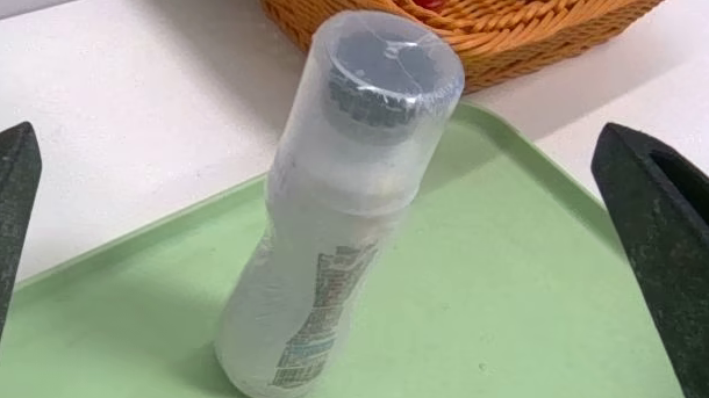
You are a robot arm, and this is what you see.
the surface at <229, 98> to the bottle at pixel <327, 240> straight line ... 20.0 centimeters
the surface at <581, 341> distance from the surface at <435, 8> ... 18.1 centimeters
range to the bottle at pixel <327, 240> ... 20.6 centimeters
direct distance the surface at <190, 239>–the surface at <489, 195> ... 15.4 centimeters
depth at the surface at <435, 8> ... 40.2 centimeters
